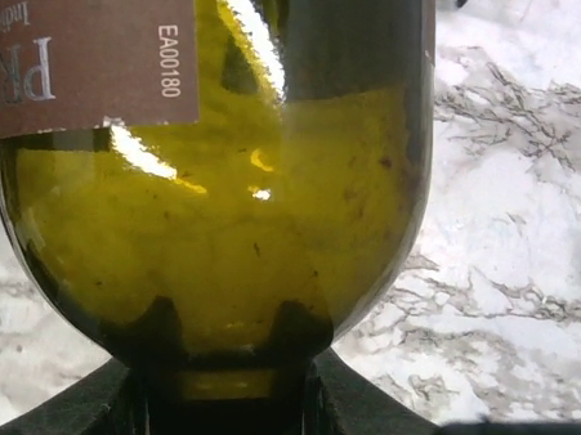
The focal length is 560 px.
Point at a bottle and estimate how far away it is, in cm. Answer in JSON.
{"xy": [208, 72], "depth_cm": 6.7}
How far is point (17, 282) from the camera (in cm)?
39.8
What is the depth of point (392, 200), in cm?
8.3
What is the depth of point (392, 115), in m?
0.077
